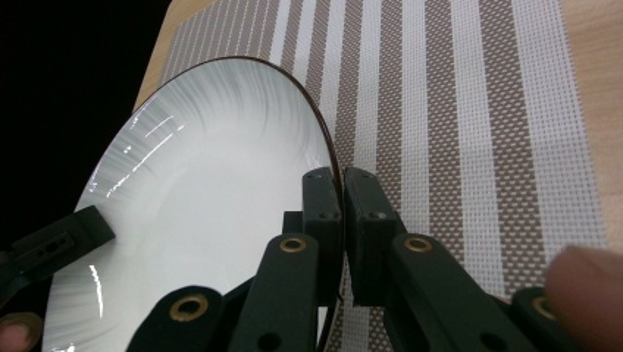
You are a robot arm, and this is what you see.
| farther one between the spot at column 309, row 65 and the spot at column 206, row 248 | the spot at column 309, row 65 |
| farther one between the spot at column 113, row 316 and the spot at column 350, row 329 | the spot at column 113, row 316 |
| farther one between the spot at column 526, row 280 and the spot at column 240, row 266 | the spot at column 240, row 266 |
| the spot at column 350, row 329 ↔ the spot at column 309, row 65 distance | 141 millimetres |
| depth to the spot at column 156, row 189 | 194 millimetres |
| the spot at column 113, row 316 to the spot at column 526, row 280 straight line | 195 millimetres |
